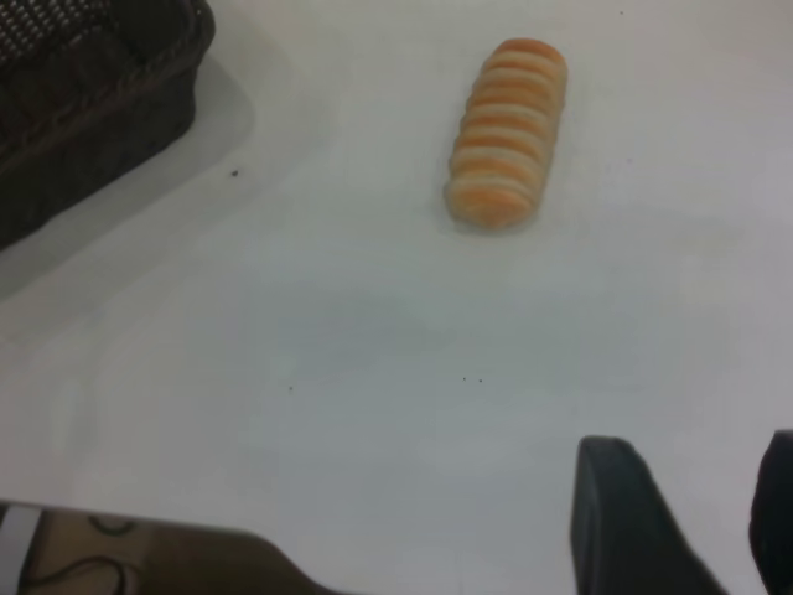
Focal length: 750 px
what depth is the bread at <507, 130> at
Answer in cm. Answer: 48.0 cm.
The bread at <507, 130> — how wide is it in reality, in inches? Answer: 2.4 in.
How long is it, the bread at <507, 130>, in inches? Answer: 5.3 in.
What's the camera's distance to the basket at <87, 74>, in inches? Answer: 20.7 in.
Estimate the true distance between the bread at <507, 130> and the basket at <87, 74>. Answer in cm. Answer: 29.2 cm.
